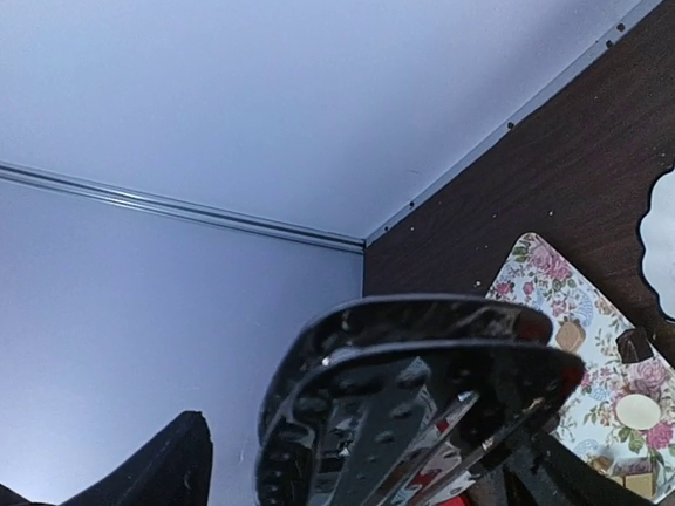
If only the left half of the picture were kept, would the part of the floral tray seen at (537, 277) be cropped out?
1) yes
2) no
1
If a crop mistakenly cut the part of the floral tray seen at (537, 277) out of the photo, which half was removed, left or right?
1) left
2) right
2
